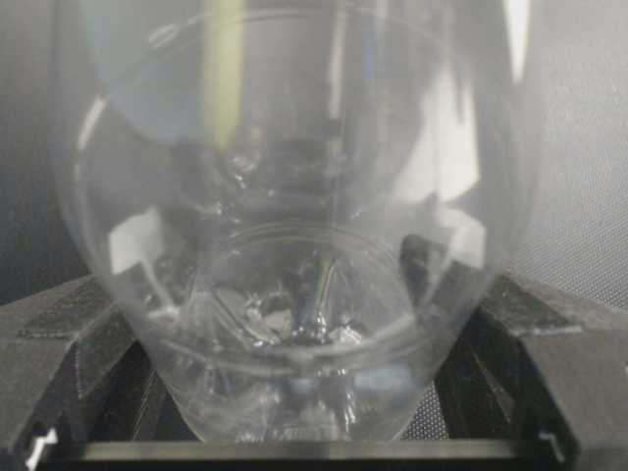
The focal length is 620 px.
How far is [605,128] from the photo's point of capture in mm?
266

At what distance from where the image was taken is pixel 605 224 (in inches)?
9.59

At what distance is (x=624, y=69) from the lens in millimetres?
281

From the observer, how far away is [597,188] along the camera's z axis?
0.252 metres

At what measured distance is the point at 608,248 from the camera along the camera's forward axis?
237 mm

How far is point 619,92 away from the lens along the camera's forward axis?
274mm
